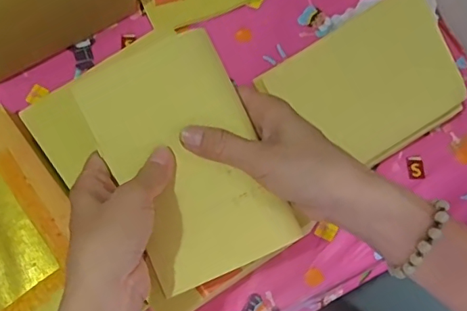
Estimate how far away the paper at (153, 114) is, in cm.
35.1
